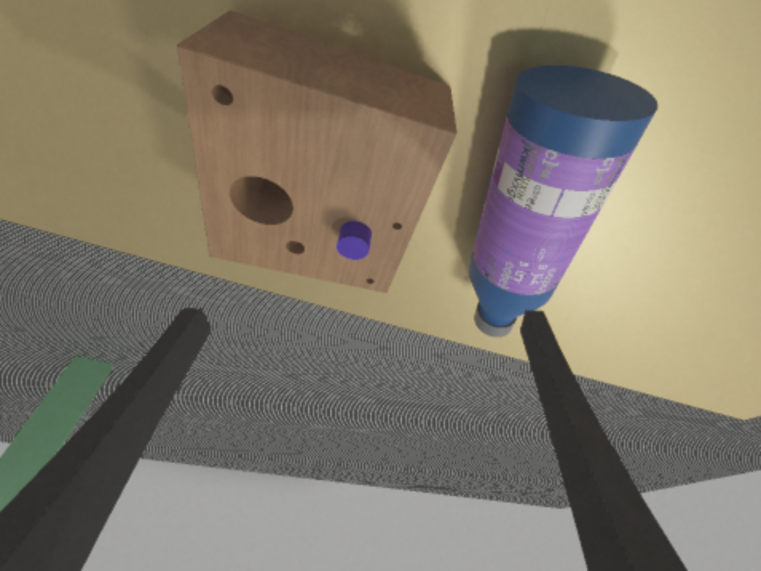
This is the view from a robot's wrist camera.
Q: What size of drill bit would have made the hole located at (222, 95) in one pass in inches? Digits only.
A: 0.3
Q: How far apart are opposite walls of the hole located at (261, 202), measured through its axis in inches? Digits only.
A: 1.1
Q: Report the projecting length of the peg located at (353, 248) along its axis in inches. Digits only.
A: 0.4
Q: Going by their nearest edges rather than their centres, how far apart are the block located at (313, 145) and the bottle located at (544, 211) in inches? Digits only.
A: 0.9
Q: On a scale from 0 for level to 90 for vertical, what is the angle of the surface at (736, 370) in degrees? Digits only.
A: 0
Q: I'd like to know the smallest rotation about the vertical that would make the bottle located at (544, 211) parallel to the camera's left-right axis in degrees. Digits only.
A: 89
